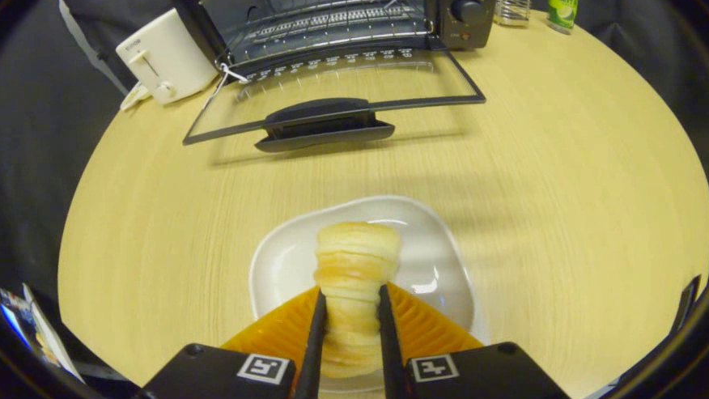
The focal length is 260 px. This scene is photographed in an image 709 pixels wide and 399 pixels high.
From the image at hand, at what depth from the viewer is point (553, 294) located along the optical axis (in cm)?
13.2

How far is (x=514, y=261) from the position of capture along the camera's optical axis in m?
0.151

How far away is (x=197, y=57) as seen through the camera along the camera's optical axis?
254 mm

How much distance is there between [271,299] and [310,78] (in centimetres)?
26.8

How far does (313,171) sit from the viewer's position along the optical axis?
0.211m

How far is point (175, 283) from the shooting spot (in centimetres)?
18.1

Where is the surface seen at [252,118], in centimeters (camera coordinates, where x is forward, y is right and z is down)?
(25.5, -11.1, -10.0)

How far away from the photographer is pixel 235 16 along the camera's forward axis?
235mm

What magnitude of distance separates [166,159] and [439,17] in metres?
0.371

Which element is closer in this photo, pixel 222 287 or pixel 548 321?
pixel 548 321

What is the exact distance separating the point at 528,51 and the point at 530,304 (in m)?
0.383

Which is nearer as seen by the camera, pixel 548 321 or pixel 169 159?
pixel 548 321

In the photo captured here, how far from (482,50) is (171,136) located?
444 mm

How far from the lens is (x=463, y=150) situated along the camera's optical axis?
198 mm

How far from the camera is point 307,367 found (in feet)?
0.233

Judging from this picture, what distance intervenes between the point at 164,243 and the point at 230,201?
9.2cm

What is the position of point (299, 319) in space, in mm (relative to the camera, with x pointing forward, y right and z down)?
(109, -26, 65)

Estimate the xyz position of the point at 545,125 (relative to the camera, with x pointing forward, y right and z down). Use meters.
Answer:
(0.195, 0.190, -0.080)

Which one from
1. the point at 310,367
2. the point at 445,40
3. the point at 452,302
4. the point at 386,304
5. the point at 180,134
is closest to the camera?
the point at 310,367

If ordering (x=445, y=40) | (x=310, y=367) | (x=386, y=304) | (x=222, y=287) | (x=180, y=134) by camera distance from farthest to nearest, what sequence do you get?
(x=180, y=134)
(x=445, y=40)
(x=222, y=287)
(x=386, y=304)
(x=310, y=367)

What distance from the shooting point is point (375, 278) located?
0.454 feet

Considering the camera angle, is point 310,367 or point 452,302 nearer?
point 310,367

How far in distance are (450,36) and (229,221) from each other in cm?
31.6
